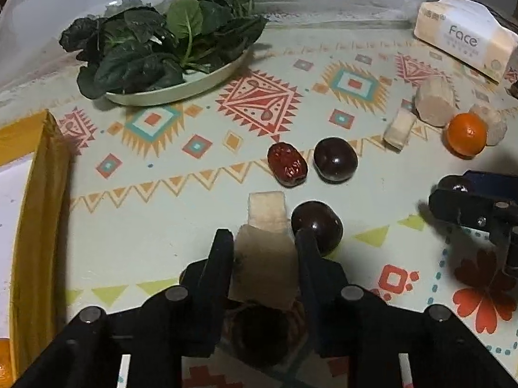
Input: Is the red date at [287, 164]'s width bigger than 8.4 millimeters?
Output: yes
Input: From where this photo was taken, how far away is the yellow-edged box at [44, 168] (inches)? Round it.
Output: roughly 6 inches
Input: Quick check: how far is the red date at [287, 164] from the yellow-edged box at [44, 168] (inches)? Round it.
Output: roughly 6 inches
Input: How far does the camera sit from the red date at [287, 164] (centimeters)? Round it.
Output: roughly 17 centimeters
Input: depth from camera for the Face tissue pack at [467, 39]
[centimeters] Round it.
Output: roughly 27 centimeters
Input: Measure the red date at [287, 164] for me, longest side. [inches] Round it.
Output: roughly 1 inch
